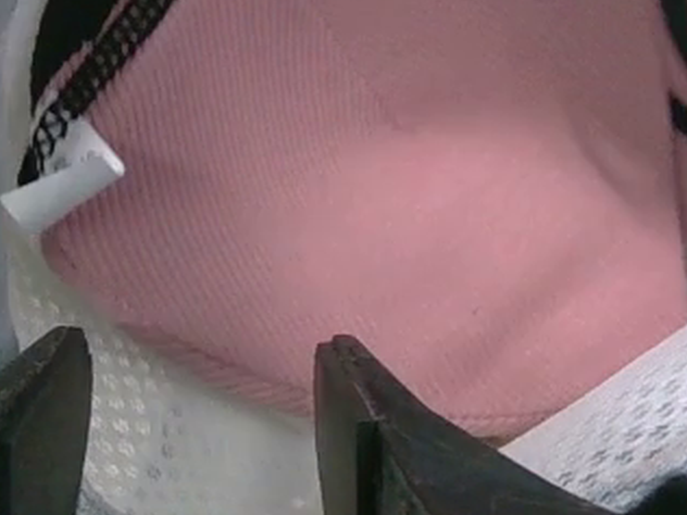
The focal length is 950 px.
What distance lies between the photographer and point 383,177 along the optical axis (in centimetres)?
18.8

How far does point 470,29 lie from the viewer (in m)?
0.192

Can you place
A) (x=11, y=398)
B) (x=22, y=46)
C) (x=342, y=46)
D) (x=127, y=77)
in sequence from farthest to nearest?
(x=342, y=46) → (x=127, y=77) → (x=22, y=46) → (x=11, y=398)

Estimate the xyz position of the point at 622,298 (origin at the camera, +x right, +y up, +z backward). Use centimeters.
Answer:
(5.6, -0.8, -19.8)

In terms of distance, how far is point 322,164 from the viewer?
184 mm

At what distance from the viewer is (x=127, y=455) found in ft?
0.502

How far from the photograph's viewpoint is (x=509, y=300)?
19.2 centimetres

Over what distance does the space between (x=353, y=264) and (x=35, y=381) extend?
8.3 centimetres

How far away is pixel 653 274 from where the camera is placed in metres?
0.200

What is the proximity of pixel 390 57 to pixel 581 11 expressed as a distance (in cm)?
4.1

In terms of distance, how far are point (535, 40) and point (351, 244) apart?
5.7cm

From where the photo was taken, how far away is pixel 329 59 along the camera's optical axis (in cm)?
18.4

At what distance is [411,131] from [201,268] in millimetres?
51

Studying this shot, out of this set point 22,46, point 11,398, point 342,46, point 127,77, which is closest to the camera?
point 11,398

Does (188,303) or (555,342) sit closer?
(188,303)

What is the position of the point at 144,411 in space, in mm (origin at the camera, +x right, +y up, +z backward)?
(-34, -26, -160)

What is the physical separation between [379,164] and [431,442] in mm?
97

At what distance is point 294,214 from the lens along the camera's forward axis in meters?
0.181

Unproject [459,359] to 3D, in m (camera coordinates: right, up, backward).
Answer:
(0.022, -0.020, -0.190)

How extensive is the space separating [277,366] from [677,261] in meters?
0.086

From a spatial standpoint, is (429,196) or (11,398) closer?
(11,398)

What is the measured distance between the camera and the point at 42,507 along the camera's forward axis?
110mm
